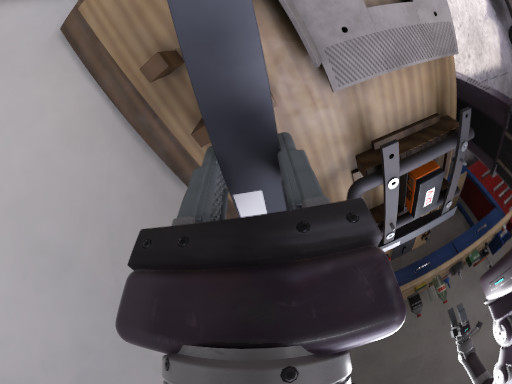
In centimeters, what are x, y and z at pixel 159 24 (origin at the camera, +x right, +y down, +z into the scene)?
(-13.4, -23.2, 17.1)

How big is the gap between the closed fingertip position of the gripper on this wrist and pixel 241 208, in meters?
0.046

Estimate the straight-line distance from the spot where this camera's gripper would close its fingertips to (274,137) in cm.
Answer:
3.5

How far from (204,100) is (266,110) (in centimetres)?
3.7

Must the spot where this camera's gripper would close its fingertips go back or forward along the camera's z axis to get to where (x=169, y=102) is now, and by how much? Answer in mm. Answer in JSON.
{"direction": "forward", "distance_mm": 104}

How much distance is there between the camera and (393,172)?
0.820 feet

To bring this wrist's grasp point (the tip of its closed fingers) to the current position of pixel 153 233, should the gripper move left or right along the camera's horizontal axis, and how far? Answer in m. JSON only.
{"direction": "left", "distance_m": 0.039}

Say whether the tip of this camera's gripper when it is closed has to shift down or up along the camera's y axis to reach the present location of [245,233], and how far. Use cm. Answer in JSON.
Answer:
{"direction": "down", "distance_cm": 4.4}

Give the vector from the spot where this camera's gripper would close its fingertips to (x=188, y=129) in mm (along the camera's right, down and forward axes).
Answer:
(-105, -71, 138)

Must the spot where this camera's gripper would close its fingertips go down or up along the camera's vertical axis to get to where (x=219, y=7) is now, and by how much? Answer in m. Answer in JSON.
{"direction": "up", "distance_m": 0.064}

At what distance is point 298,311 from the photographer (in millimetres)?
41

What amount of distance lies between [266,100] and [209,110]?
0.112 ft

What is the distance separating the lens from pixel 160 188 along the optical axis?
12.67 inches

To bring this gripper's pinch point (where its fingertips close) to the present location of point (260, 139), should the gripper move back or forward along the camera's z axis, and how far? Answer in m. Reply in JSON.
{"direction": "back", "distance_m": 0.030}

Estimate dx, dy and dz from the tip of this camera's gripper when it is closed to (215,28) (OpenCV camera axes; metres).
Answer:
(-0.017, -0.055, -0.077)

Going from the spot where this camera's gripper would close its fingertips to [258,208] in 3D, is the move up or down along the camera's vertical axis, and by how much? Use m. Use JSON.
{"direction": "down", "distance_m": 0.044}

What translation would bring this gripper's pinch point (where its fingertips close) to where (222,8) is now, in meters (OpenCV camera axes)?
(-0.013, -0.064, -0.084)

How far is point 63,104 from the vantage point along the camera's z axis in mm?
161

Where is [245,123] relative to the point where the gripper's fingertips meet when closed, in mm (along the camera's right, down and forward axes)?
(-2, -12, -38)

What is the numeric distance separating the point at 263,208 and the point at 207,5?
0.151 m
